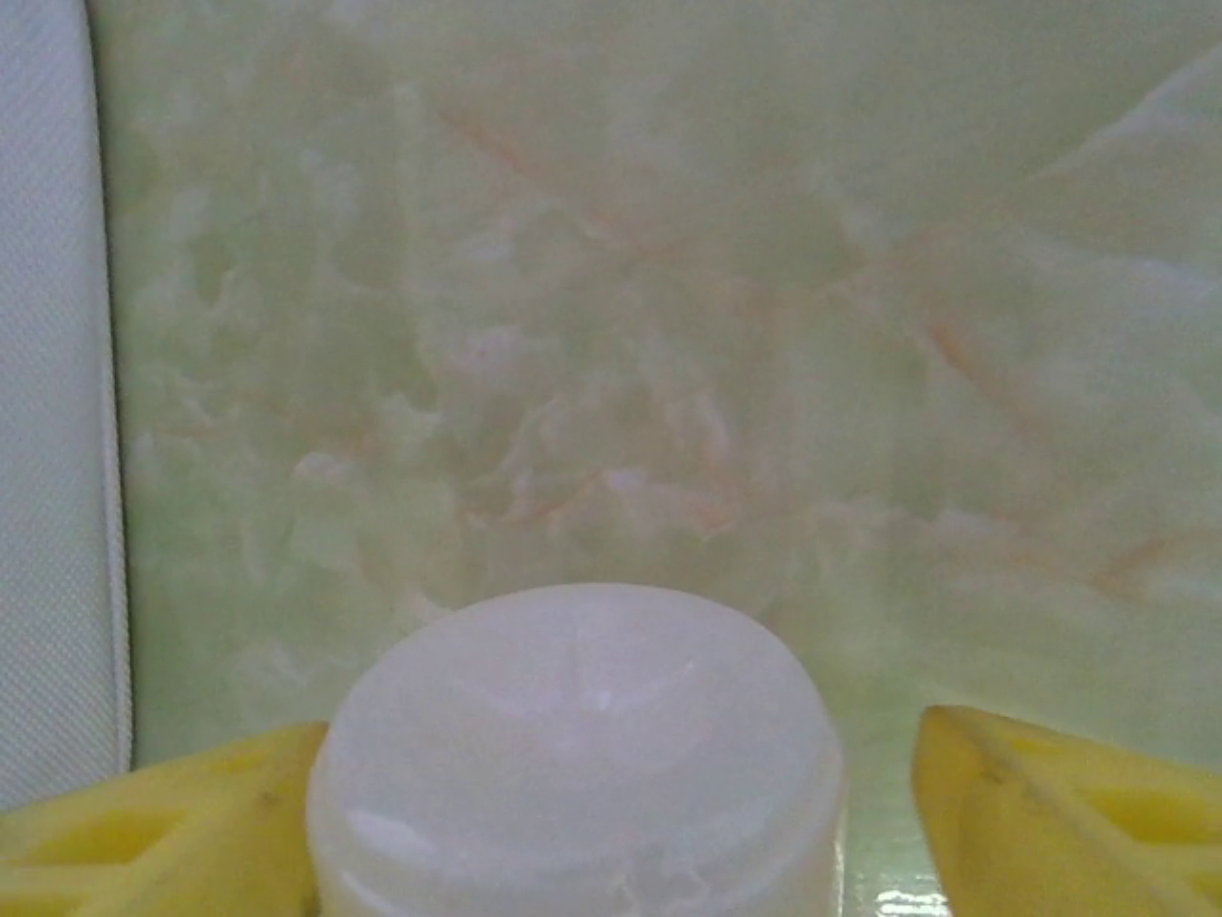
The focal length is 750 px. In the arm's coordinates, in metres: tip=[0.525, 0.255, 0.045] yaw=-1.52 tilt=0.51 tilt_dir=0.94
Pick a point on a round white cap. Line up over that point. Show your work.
Round white cap: at (566, 749)
Spot straight below the gripper: (696, 671)
Gap right in the image ≈ 0.003 m
Gap up in the image ≈ 0.012 m (as if seen from straight overhead; perspective puts the point's pixel below the landing spot)
Image right, in the arm's axes = (cos(yaw), sin(yaw)) = (cos(-1.52), sin(-1.52)) = (0.051, -0.999)
Image up, in the arm's axes = (-sin(yaw), cos(yaw)) = (0.999, 0.051)
Move = gap right × image right + gap up × image up = 0.003 × (0.051, -0.999) + 0.012 × (0.999, 0.051) = (0.012, -0.002) m
Target = tip + move = (0.525, 0.255) + (0.012, -0.002) = (0.537, 0.253) m
Distance to move = √(0.012² + (-0.002)²) = 0.012 m
Lined up before moving (within 0.02 m)? 0.012 < 0.02, so yes
